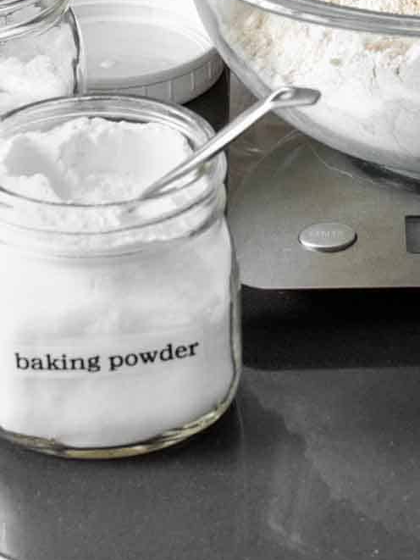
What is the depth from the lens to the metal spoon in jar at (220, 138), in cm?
165.1
